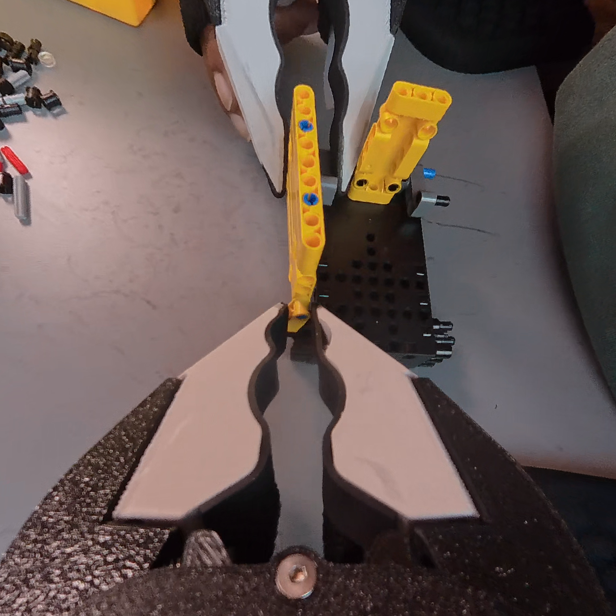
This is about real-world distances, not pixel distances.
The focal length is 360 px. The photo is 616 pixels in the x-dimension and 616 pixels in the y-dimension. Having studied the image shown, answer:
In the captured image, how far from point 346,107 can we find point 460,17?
190 mm

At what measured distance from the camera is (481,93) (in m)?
0.286

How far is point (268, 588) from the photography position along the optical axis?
0.152ft

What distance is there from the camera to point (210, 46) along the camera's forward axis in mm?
188

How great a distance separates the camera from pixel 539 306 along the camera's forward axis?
217 millimetres

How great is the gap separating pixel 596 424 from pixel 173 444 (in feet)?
0.735

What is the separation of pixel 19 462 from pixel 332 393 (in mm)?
134

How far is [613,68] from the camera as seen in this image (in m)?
0.227

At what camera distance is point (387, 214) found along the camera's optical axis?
0.188 m

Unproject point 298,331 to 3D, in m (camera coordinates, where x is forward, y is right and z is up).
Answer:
(0.160, -0.004, -0.012)

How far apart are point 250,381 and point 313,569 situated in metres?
0.051

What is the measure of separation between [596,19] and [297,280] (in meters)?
0.406

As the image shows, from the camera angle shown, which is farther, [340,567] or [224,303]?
[224,303]

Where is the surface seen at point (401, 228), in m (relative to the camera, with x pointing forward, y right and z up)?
(0.187, 0.047, 0.038)

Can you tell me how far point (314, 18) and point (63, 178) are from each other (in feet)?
0.527

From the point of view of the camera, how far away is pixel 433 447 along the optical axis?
0.244ft

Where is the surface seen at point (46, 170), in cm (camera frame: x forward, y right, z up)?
(19.5, -13.4, 6.8)

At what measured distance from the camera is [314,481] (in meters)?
0.155

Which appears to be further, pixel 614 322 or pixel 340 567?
pixel 614 322

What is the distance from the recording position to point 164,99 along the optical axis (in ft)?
0.752
